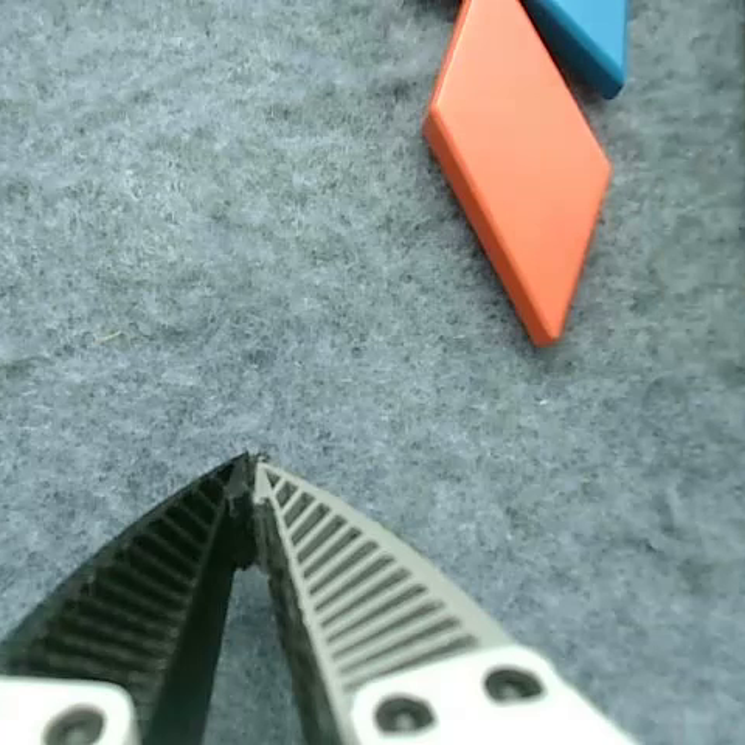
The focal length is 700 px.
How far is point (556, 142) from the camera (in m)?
0.127
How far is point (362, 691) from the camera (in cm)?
7.2
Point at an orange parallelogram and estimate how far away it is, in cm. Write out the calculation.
Pixel: (519, 179)
Edges: (457, 198), (590, 128)
Size in pixels = √((590 - 457)² + (198 - 128)²) = 150 px
Actual size ≈ 2.7 cm
Distance = focal length · actual size / size in pixels = 700 · 2.7 / 150 = 12.6 cm
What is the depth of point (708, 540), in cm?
12.6
